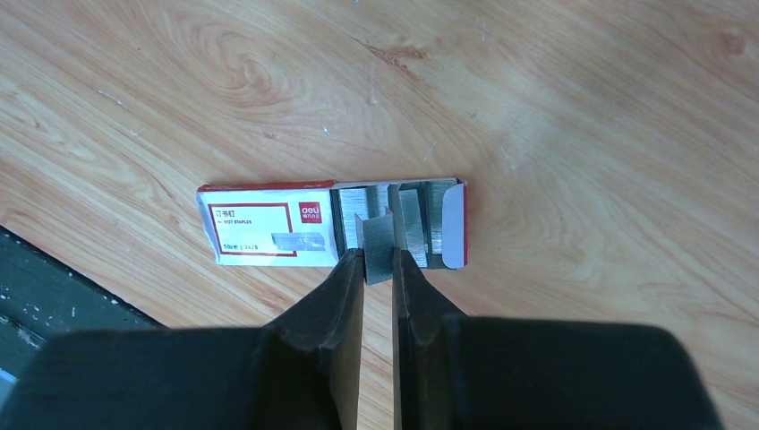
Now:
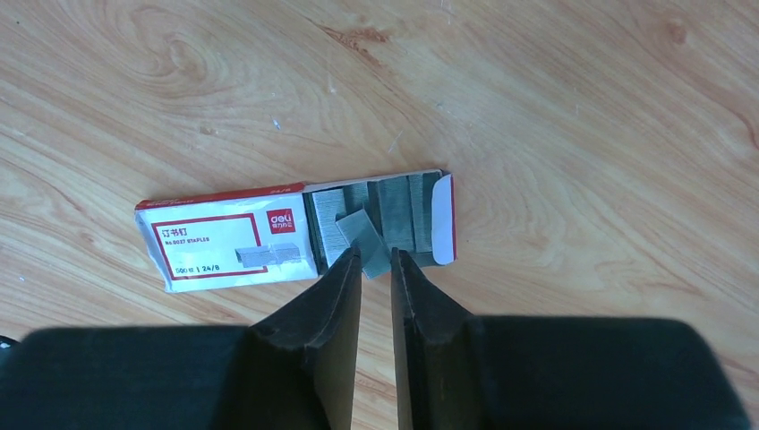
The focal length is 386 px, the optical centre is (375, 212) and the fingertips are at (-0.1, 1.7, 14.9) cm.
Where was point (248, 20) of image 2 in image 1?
[305, 41]
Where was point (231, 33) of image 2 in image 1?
[291, 53]
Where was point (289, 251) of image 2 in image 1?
[315, 239]
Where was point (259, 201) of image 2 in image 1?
[293, 193]
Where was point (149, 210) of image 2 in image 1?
[207, 193]
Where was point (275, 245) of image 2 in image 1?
[304, 232]
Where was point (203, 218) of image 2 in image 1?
[248, 203]
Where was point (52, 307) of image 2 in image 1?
[148, 275]
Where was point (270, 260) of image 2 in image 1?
[299, 245]
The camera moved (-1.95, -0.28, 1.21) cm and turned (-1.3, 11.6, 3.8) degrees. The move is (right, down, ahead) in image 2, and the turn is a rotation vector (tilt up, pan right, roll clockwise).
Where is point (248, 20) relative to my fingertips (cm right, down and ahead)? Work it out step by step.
In image 1: (305, 41)
Lens distortion: small
Without the rotation = (305, 41) rotated by (1.3, -11.6, -3.8) degrees = (206, 27)
Disparity in x = 206 − 248 = -42 px
Pixels from centre = 206 − 375 = -169 px
Depth = (focal length × move right − pixels from centre × move ahead) / disparity = (386 × (-1.95) − (-169) × 1.21) / (-42) = (-752.7 − (-204.49)) / (-42) = -548.21 / (-42) = 13.1 cm
Right of the camera = (x − centre x) × depth / focal length = (248 − 375) × 13.1 / 386 = -4.3 cm
Down from the camera = (y − centre y) × depth / focal length = (20 − 212) × 13.1 / 386 = -6.5 cm
From the fingertips = (right, down, depth) − fingertips = (-4.3, -6.5, 13.1) − (-0.1, 1.7, 14.9) = (-4.2, -8.2, -1.8) cm
Between the fingers? no
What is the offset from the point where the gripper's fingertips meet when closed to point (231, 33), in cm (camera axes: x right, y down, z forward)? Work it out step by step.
In image 1: (291, 53)
Lens distortion: small
Without the rotation = (291, 53) rotated by (1.3, -11.6, -3.8) degrees = (191, 40)
Disparity in x = 191 − 231 = -40 px
Pixels from centre = 191 − 375 = -184 px
Depth = (focal length × move right − pixels from centre × move ahead) / disparity = (386 × (-1.95) − (-184) × 1.21) / (-40) = (-752.7 − (-222.64)) / (-40) = -530.06 / (-40) = 13.3 cm
Right of the camera = (x − centre x) × depth / focal length = (231 − 375) × 13.3 / 386 = -5.0 cm
Down from the camera = (y − centre y) × depth / focal length = (33 − 212) × 13.3 / 386 = -6.2 cm
From the fingertips = (right, down, depth) − fingertips = (-5.0, -6.2, 13.3) − (-0.1, 1.7, 14.9) = (-4.9, -7.9, -1.6) cm
Between the fingers? no
